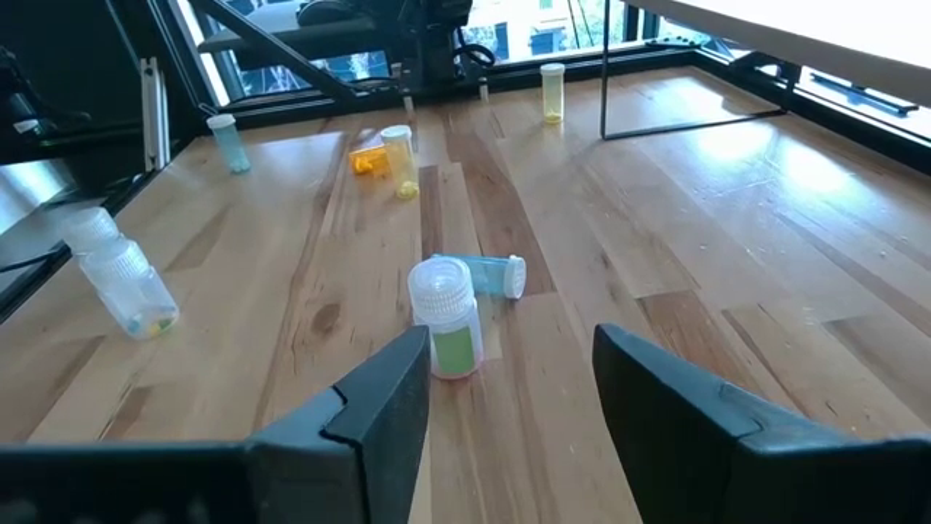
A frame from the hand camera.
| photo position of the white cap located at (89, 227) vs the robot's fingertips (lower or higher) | Higher |
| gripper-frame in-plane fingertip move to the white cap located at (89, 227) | Left 284 mm and down 37 mm |
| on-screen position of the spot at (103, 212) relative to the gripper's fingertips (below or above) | Above |
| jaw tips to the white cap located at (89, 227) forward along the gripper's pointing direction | 222 mm |
